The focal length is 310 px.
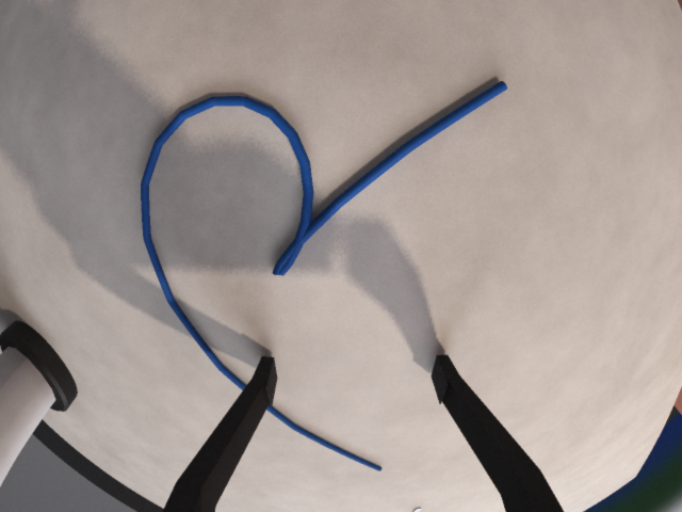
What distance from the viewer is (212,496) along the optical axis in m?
0.09

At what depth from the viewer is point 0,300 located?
5.77 inches

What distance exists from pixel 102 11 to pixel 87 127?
0.06 meters

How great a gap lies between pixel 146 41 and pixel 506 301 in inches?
8.15

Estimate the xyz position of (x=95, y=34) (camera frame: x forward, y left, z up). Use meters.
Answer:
(0.084, 0.114, 0.103)

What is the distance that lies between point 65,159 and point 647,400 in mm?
555

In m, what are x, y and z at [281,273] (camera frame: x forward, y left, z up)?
(0.129, 0.025, -0.007)

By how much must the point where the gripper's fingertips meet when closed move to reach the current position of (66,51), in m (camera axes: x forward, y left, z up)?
(-0.069, 0.144, 0.160)

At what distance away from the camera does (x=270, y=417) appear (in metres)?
0.17

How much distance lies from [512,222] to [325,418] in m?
0.15

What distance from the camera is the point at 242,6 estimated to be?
3.45 inches

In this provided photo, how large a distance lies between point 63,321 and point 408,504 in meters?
0.35

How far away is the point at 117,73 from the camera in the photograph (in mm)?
94

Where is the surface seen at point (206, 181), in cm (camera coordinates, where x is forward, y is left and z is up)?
(11.6, 5.5, 3.0)

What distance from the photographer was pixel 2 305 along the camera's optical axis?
149mm

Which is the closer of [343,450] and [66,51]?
[66,51]

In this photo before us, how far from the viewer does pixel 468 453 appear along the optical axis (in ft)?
0.66

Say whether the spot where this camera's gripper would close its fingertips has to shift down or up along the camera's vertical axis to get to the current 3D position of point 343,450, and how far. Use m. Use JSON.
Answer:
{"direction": "down", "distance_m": 0.078}

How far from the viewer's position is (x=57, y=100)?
95 mm

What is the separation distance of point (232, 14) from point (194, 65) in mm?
25

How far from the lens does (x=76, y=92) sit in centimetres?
9.5
